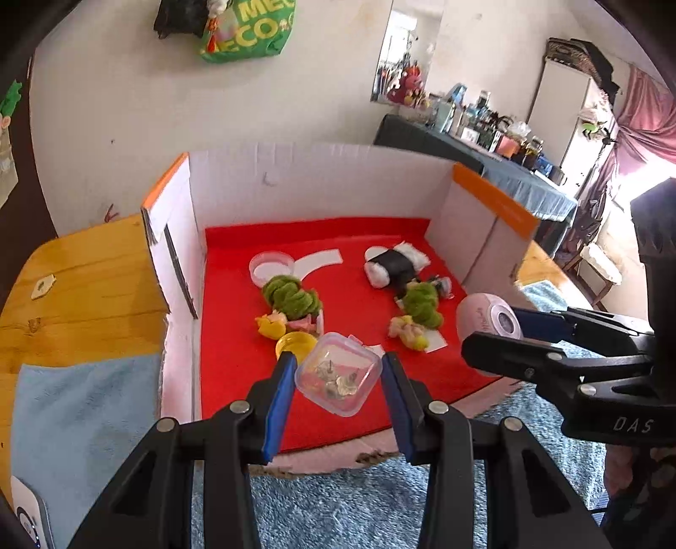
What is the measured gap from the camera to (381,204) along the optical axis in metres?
0.26

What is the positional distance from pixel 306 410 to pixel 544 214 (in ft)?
4.67

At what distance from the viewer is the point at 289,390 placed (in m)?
0.10

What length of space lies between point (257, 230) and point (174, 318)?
0.13 metres

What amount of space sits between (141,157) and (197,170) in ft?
3.55

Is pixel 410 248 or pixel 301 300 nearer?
pixel 301 300

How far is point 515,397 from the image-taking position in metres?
0.17

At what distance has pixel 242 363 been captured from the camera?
164 mm

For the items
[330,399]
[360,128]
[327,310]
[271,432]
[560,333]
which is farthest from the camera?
[360,128]

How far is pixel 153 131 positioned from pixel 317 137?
0.75m

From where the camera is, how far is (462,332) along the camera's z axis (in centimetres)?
15.2

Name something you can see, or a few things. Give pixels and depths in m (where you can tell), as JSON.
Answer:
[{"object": "red-floored box", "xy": [237, 186], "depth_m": 0.202}, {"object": "clear round lid", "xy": [270, 265]}, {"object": "clear case", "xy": [338, 372]}, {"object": "black-and-white roll", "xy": [395, 263], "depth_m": 0.235}, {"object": "wooden table", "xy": [85, 270]}, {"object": "yellow cap", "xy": [293, 341], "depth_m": 0.173}]

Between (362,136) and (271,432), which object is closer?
(271,432)

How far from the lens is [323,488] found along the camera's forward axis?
0.12 meters

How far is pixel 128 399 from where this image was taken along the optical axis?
126 millimetres

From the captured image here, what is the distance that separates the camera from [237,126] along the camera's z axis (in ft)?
2.86

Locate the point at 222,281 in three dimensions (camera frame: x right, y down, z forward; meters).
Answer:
(-0.102, -0.011, 0.212)

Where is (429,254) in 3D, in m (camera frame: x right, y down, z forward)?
(0.105, -0.045, 0.285)
